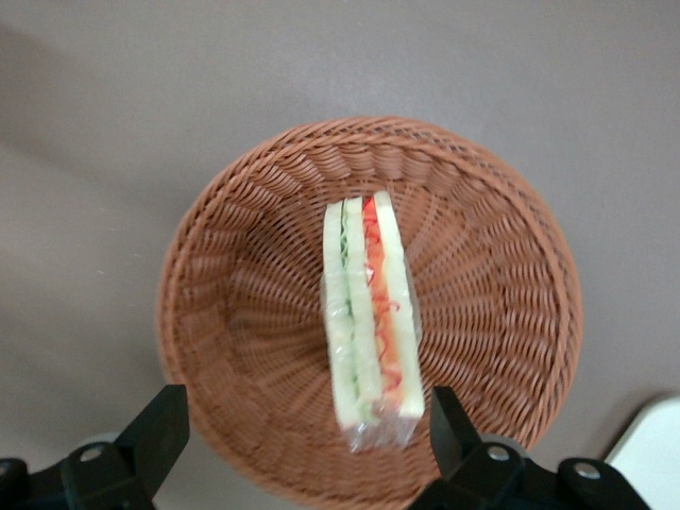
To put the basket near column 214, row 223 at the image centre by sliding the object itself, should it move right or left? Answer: right
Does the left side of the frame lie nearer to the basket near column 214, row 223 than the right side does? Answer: yes
